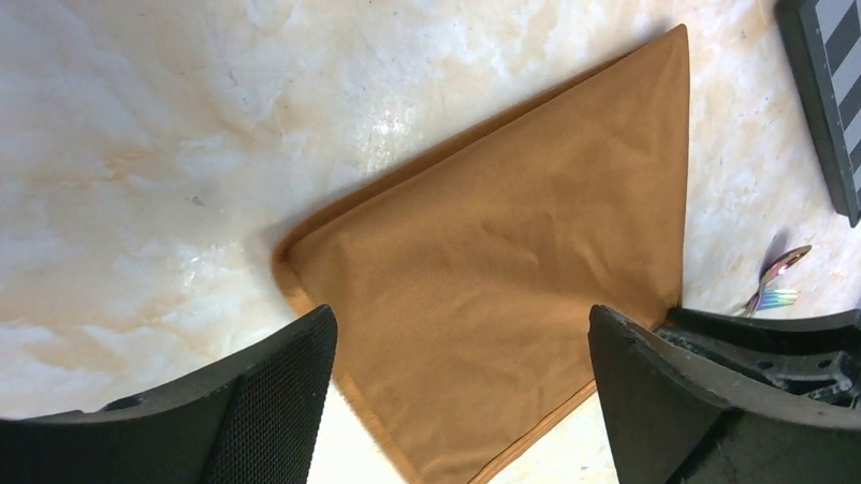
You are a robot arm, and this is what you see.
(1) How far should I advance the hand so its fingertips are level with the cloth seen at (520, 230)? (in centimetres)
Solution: 8.9 centimeters.
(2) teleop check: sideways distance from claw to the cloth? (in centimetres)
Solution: Right 3.0 centimeters.
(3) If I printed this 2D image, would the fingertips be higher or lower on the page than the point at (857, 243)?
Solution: Lower.
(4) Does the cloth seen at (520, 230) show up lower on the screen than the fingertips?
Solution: No.
